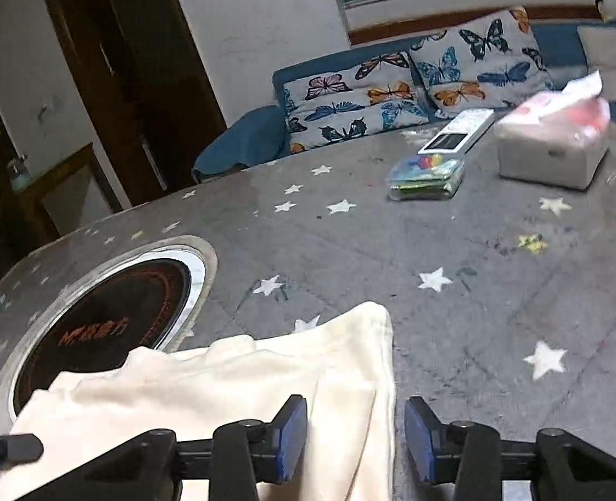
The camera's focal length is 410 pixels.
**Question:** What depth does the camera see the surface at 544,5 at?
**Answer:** 70.6 inches

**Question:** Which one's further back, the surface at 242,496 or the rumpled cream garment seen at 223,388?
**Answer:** the rumpled cream garment seen at 223,388

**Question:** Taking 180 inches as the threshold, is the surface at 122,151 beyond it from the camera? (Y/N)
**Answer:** N

